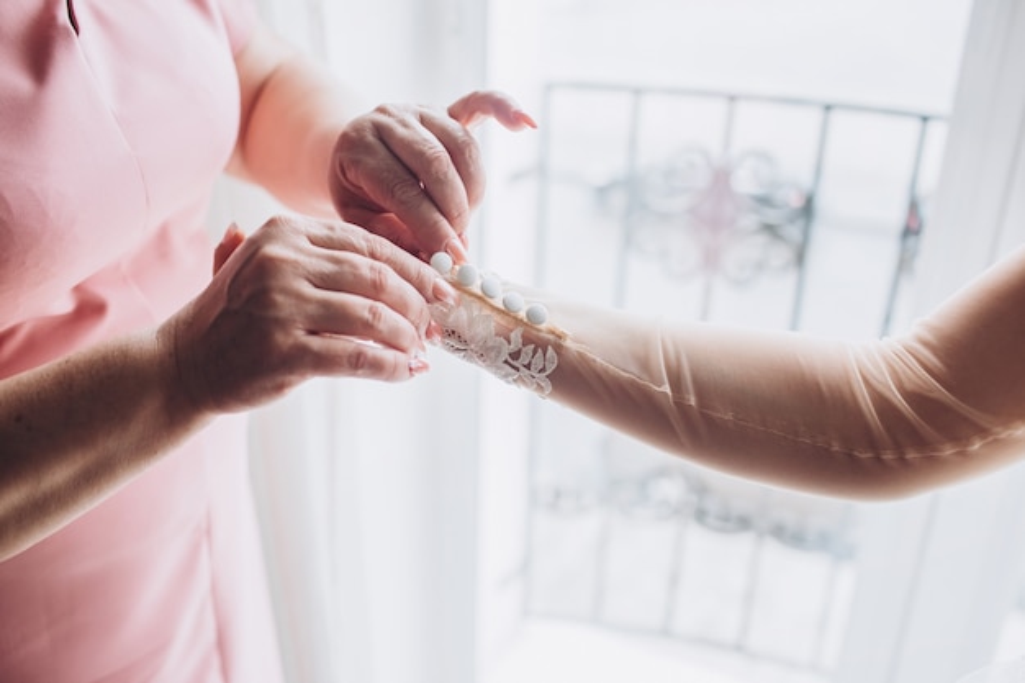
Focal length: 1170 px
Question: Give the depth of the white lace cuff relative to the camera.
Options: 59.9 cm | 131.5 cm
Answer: 59.9 cm

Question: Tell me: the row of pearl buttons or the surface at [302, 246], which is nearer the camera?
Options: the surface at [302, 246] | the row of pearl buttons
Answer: the surface at [302, 246]

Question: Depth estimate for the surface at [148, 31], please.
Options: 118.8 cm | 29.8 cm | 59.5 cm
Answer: 59.5 cm

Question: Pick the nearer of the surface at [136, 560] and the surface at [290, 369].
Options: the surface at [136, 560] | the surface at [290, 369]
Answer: the surface at [290, 369]

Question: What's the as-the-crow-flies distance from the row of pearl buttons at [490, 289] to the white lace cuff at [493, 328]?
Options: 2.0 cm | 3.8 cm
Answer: 2.0 cm

